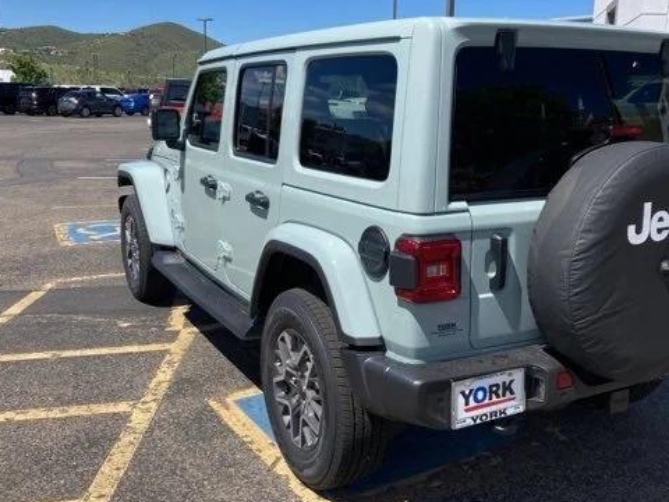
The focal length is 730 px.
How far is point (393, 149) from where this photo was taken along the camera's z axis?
267 centimetres

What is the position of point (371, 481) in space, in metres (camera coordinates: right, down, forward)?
(0.16, 1.01, 3.23)

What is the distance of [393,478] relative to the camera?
3.25m

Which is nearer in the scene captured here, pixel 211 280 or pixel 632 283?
pixel 632 283

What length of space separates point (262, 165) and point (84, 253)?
463 centimetres

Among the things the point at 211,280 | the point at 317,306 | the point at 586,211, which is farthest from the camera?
the point at 211,280

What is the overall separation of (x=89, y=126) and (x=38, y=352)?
3073 cm

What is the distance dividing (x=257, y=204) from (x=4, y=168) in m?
13.6

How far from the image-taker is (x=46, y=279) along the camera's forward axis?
6617 mm

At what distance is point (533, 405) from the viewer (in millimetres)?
2688

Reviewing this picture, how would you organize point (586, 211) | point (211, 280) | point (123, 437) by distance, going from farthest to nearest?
point (211, 280) > point (123, 437) > point (586, 211)

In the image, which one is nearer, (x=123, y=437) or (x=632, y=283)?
(x=632, y=283)

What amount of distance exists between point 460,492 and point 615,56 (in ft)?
6.41

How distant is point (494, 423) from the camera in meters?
2.92

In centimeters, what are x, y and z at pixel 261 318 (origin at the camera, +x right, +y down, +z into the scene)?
(-36, 33, 360)

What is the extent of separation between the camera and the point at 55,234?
8.55 metres

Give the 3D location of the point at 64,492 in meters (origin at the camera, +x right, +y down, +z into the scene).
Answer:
(-1.14, 1.02, 3.14)

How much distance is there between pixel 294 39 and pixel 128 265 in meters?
3.19

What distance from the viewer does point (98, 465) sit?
337 centimetres

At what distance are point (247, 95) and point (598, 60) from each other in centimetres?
185

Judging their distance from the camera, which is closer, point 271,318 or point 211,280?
point 271,318

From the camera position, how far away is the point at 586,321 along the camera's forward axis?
8.28 ft

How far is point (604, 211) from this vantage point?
2.47m
